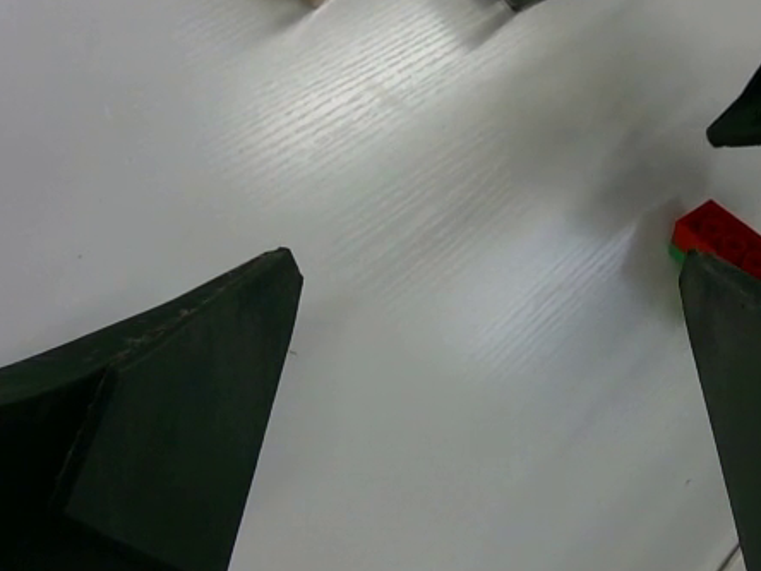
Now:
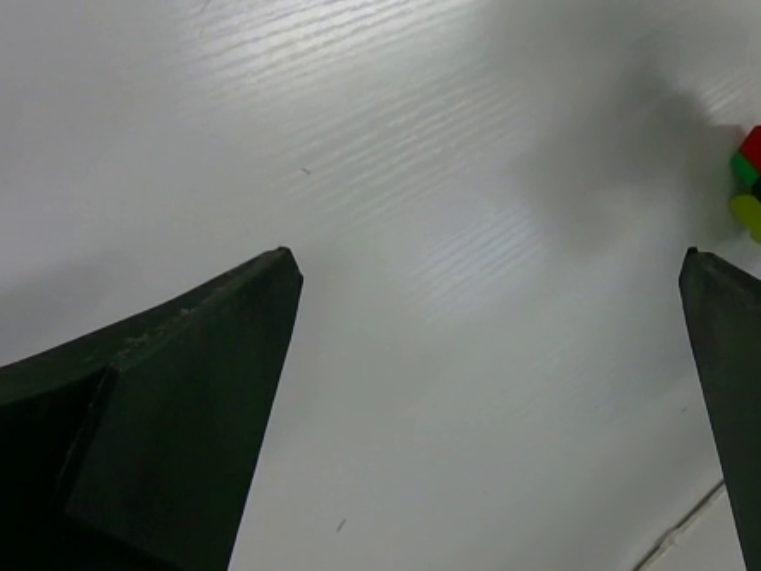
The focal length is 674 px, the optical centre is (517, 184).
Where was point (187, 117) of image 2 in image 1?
hidden
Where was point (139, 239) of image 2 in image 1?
hidden
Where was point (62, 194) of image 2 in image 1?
hidden
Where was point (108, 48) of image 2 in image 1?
[111, 293]
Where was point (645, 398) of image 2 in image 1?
[645, 479]
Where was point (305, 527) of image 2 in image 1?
out of view
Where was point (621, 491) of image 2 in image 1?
[637, 569]
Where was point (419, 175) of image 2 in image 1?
[392, 331]
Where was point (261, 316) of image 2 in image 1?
on the gripper
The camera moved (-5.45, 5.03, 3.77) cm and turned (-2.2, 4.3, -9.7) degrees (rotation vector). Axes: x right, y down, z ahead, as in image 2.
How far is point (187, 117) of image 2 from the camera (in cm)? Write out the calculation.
In image 1: hidden, so can't triangulate
Depth by eye ≈ 24.0 cm
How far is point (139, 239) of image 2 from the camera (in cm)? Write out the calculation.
In image 1: hidden, so can't triangulate
Depth by eye ≈ 23.5 cm
